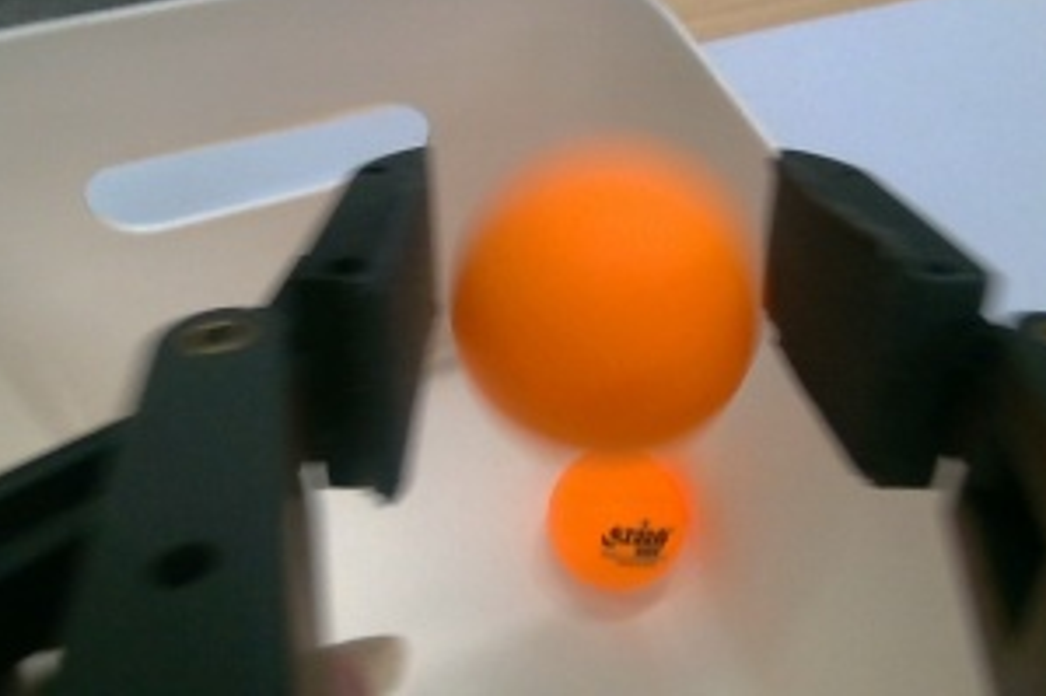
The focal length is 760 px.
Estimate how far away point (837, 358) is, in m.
0.09
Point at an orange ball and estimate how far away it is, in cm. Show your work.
Location: (617, 505)
Edge pixels: (547, 522), (687, 522)
Apparent size = 687 - 547 = 140 px
Physical size: about 4.0 cm
Distance = focal length * physical size / apparent size = 760 * 4.0 / 140 = 21.7 cm
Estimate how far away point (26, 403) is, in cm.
20.0
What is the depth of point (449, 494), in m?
0.24
